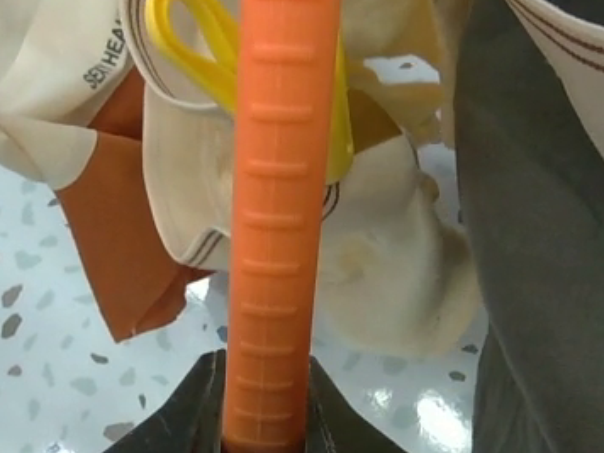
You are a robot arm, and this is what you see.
Prompt: Can you tell if the orange ridged bar seen at (x=272, y=211) is more than 0.24 metres away from the camera? Answer yes or no.
Response: no

Prompt: I'd like the distance from the camera to the point at (x=85, y=206). (Unit: metres) Number only.
Response: 0.266

Prompt: Check which of the point at (x=9, y=369) and the point at (x=294, y=421) is farther from the camera.
Response: point at (x=9, y=369)

Prompt: How far is it from the point at (x=9, y=369) over to the orange ridged bar seen at (x=272, y=211), in metres? Number only.
Response: 0.444

